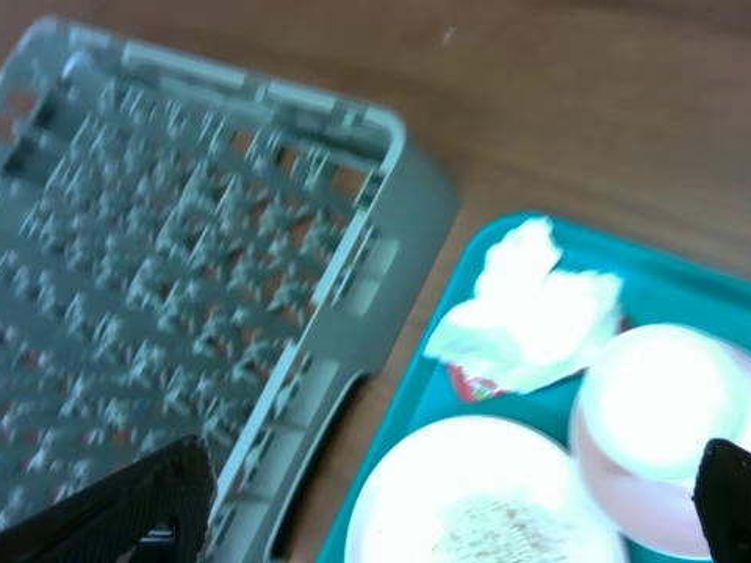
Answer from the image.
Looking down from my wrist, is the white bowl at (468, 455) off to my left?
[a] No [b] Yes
[a]
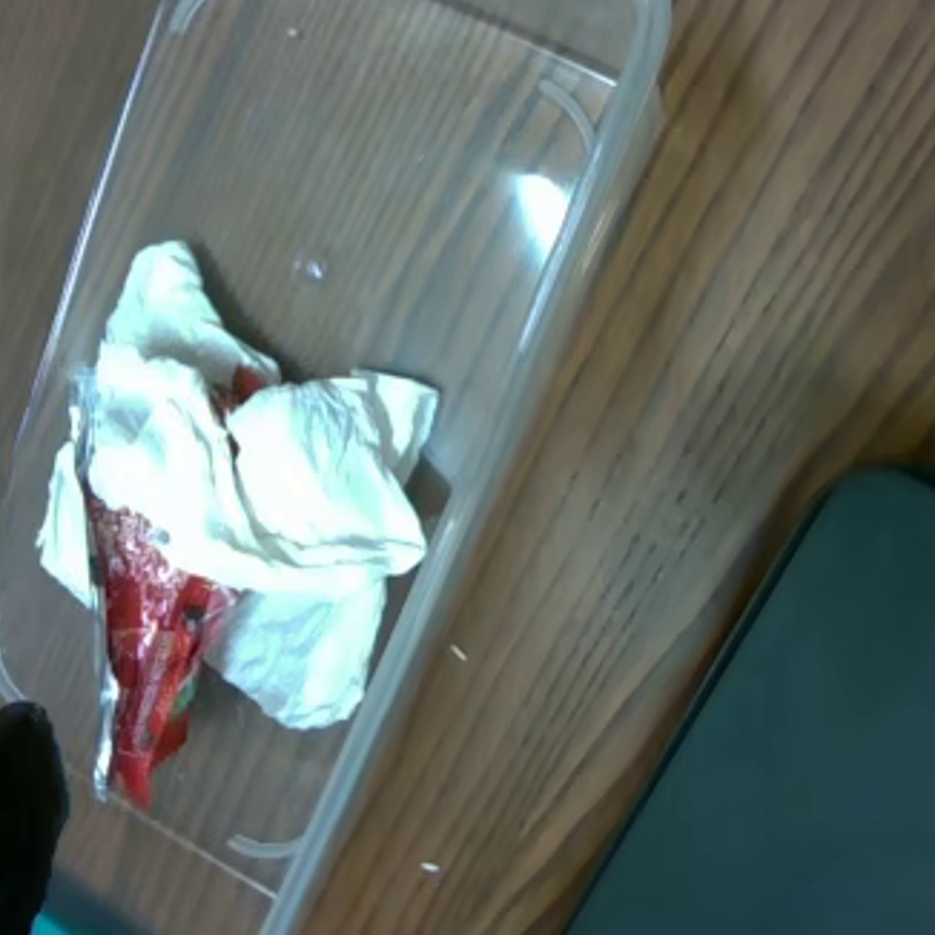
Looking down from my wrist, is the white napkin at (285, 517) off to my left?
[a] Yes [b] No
[a]
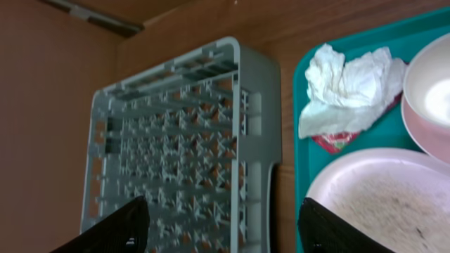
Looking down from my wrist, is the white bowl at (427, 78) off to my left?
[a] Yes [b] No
[b]
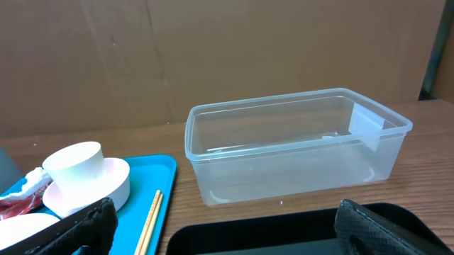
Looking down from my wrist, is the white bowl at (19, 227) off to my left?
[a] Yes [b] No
[a]
